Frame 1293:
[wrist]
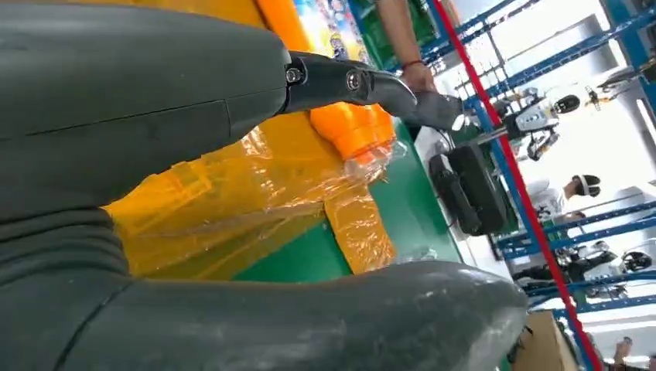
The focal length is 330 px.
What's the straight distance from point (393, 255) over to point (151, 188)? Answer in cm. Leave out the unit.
34.5
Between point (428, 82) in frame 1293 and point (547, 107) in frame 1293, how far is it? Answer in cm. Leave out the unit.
313.9
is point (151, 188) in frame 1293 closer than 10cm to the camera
nope
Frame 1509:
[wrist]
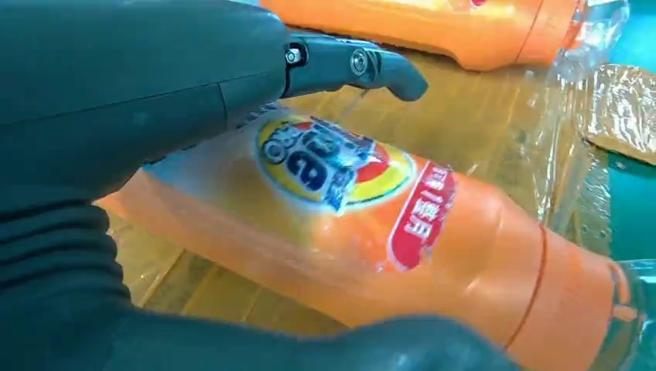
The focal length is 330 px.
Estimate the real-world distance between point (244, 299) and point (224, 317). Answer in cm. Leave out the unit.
0.9
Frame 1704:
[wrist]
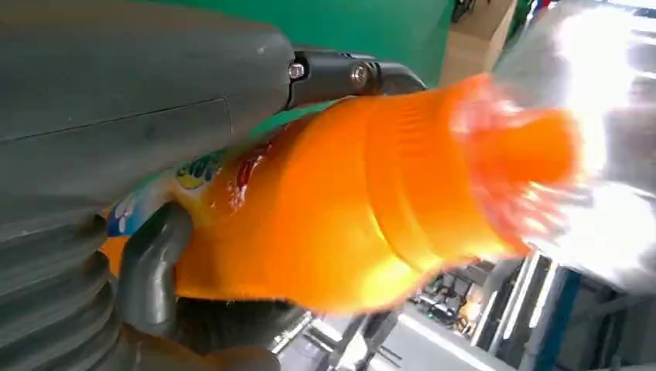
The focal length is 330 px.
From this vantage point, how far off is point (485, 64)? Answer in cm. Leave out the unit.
86.3
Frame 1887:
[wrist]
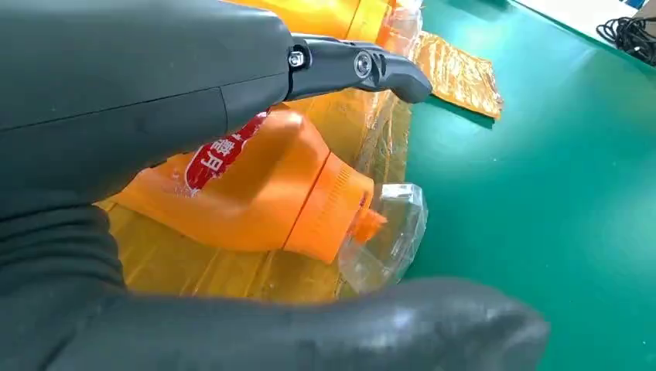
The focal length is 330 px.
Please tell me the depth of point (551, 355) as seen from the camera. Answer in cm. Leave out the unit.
16.4
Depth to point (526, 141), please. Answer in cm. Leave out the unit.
25.0
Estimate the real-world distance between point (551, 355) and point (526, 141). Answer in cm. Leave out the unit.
15.1
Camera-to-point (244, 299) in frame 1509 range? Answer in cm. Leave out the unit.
12.0
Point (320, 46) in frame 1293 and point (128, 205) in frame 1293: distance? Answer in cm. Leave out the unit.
26.2
